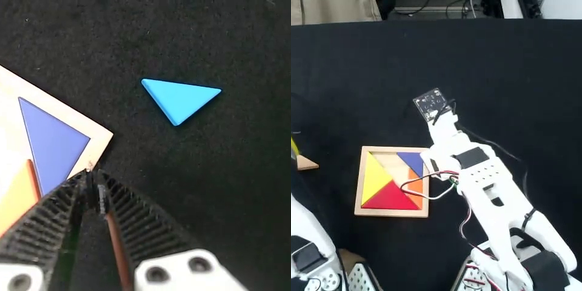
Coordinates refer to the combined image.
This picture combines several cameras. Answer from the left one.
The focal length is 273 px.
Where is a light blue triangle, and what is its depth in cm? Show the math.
Position in the image: (182, 99)
Opposite edges: (176, 125), (181, 84)
Span in pixels = sqrt((181 - 176)**2 + (125 - 84)**2) = 41 px
True span ~ 2.5 cm
Depth = focal length * true span / span in pixels = 273 * 2.5 / 41 = 16.6 cm
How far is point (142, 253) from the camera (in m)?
0.08
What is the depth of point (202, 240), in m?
0.17
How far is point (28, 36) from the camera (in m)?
0.16
